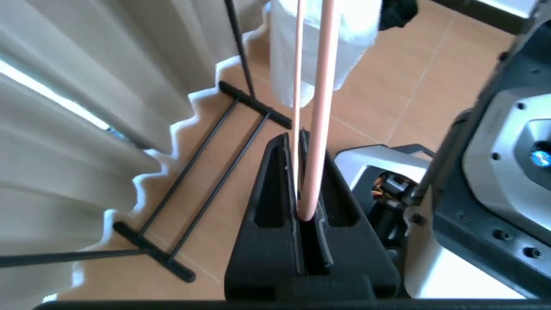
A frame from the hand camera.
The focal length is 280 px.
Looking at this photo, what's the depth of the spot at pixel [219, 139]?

Approx. 1.246 metres

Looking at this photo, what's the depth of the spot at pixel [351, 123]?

Approx. 1.218 metres

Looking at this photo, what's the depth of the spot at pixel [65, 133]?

Approx. 0.734 metres

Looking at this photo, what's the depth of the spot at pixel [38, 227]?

Approx. 0.810 metres

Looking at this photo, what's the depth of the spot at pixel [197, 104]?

Approx. 1.302 metres

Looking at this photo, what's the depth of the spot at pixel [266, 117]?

Approx. 1.234 metres

